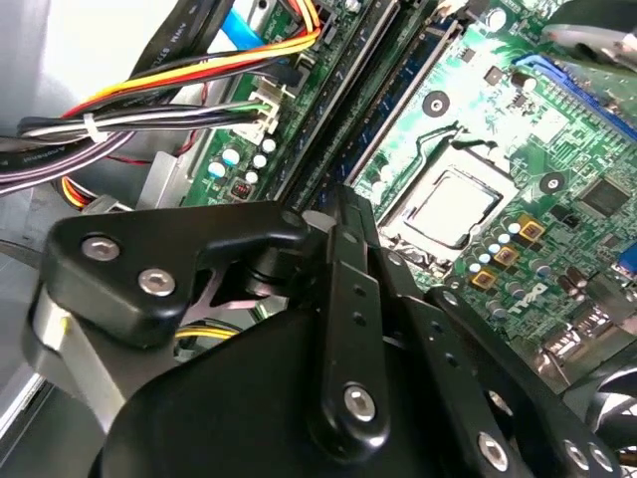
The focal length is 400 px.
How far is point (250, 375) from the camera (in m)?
0.067
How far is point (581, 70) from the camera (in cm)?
13.7
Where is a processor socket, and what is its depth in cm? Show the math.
Pixel: (459, 191)
Edge pixels: (416, 247), (486, 159)
Apparent size = √((486 − 416)² + (247 − 159)²) = 112 px
Physical size ≈ 5.6 cm
Depth = focal length × physical size / apparent size = 400 × 5.6 / 112 = 20.0 cm
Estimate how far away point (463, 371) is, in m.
0.082
